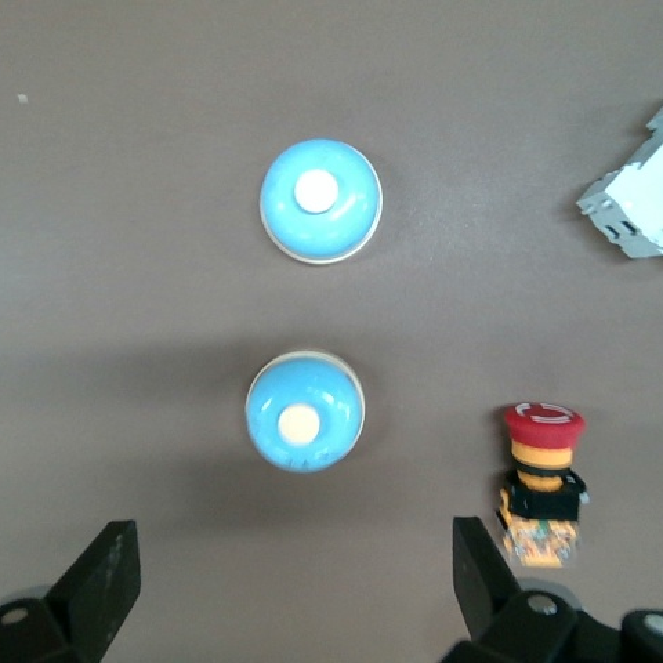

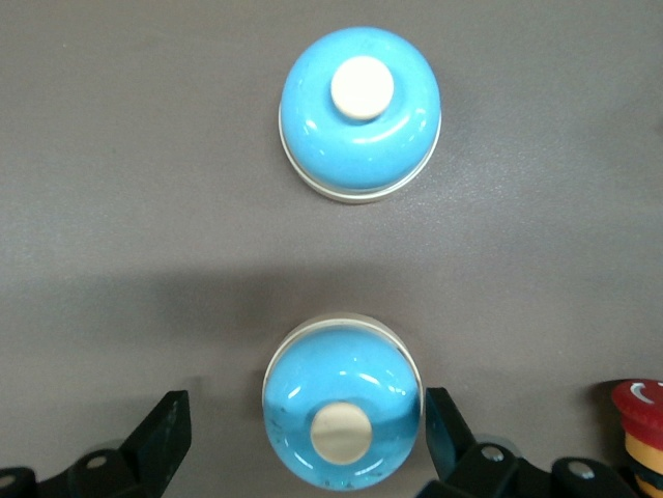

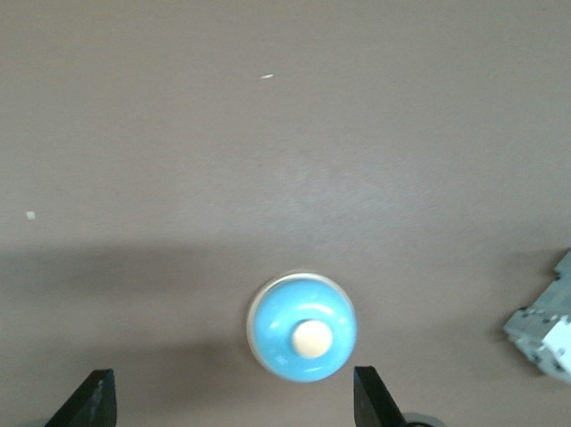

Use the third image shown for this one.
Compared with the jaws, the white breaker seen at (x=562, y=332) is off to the right.
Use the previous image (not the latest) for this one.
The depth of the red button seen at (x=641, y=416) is 14.2 centimeters.
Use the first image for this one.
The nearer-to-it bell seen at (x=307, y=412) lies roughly 10.0 centimeters from the fingertips.
